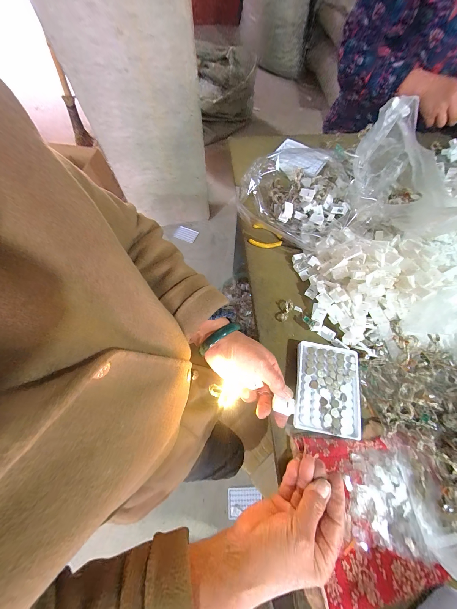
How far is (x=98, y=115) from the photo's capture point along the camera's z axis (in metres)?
0.766

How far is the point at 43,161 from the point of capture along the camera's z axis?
150 millimetres

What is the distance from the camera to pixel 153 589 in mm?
191

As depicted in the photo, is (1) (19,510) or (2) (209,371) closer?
(1) (19,510)

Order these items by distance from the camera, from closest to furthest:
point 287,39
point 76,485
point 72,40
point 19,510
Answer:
point 19,510 → point 76,485 → point 72,40 → point 287,39

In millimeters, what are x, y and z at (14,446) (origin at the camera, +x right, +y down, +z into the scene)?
(-96, 64, 97)

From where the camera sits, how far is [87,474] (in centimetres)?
15.0

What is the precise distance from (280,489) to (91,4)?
110.1 centimetres

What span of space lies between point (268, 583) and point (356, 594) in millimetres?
148

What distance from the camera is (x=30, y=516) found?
12.4 centimetres

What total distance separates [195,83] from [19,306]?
0.938 m

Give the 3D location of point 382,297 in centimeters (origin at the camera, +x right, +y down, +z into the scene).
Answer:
(26.4, -1.1, 37.0)

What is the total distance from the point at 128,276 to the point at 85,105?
0.934m

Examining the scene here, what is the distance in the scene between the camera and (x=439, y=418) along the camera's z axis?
1.048 feet

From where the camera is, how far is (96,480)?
15.3 centimetres

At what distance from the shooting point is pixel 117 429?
177 millimetres

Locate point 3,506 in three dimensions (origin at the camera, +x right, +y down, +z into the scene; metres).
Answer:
(-0.125, 0.113, 0.121)

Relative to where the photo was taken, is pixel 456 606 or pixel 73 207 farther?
pixel 456 606

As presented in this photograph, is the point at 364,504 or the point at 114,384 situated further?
the point at 364,504

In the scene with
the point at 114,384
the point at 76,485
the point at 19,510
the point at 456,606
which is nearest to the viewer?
the point at 19,510

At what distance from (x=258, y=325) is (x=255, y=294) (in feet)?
0.208

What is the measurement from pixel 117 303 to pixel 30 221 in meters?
0.084

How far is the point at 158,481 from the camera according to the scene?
0.321 metres
